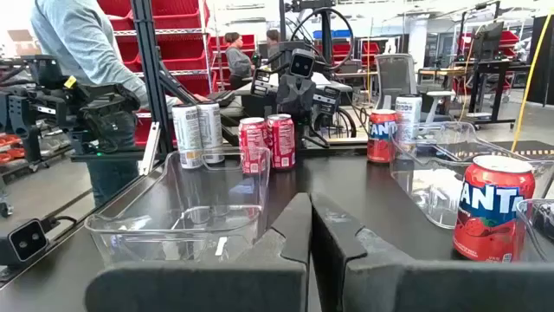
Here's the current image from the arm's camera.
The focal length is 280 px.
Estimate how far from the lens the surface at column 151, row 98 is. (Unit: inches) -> 28 inches
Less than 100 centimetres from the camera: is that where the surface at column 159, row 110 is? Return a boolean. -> true
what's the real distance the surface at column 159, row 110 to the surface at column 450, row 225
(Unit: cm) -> 69 centimetres
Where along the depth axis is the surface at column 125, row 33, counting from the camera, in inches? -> 92 inches
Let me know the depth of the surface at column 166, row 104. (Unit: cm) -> 75 centimetres
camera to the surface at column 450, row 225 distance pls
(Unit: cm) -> 42 centimetres
